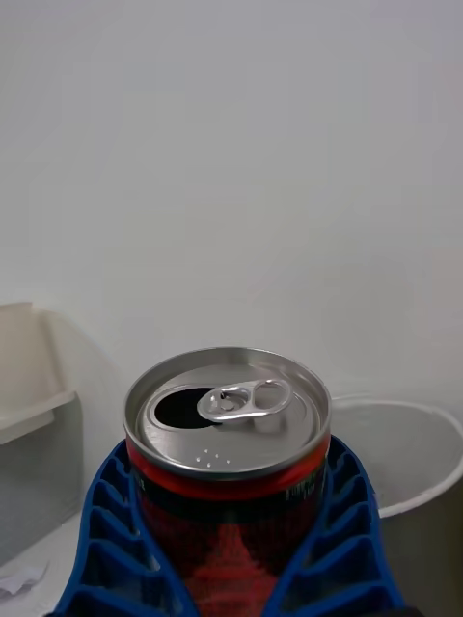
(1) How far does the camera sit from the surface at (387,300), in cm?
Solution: 39.1 centimeters
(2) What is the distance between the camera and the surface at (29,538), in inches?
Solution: 32.3 inches
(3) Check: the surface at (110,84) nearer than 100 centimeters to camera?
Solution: Yes
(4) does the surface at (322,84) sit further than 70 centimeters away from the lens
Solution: No
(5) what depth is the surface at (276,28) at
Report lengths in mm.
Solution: 419 millimeters
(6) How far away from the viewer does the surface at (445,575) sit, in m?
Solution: 0.256 meters
